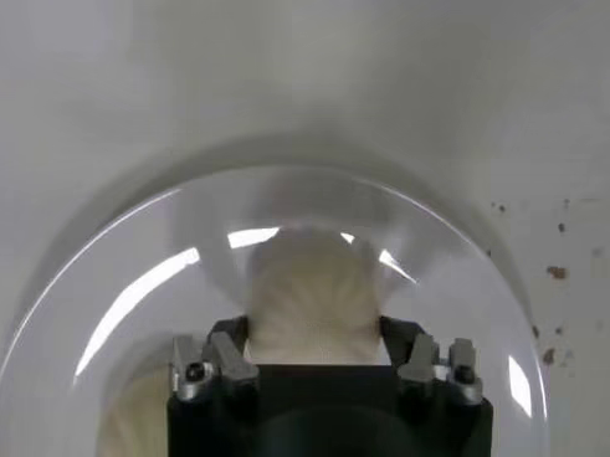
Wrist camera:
Q: Depth estimate for pixel (390, 32), please. Answer in centimetres. Format: JSON
A: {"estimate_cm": 25}
Q: depth of pixel (42, 104)
Answer in centimetres. Format: JSON
A: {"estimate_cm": 22}
Q: Distance of pixel (224, 277) from the lens in centimetres? Format: JSON
A: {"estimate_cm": 23}
Q: Please compute the straight-line distance between pixel (224, 277) and pixel (514, 402). Answer in centimetres. Format: JSON
A: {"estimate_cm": 20}
Q: How far away from the viewer does pixel (486, 329) sit in centimetres? Format: JSON
A: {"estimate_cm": 25}
Q: I want to know how far pixel (514, 402) is from the camera. Answer in centimetres. Format: JSON
A: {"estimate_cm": 25}
Q: Tell me the distance from the viewpoint to pixel (98, 67). Answer in centimetres. Format: JSON
A: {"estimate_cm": 23}
